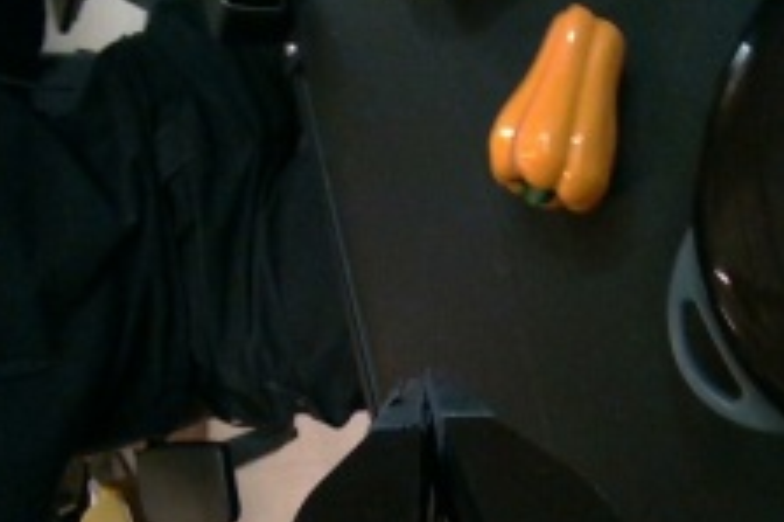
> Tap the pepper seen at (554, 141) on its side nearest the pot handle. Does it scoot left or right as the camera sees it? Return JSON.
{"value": "left"}
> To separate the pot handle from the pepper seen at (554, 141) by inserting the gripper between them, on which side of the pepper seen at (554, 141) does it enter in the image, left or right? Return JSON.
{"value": "right"}
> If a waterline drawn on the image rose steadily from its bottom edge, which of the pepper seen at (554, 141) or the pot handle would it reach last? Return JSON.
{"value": "the pepper"}
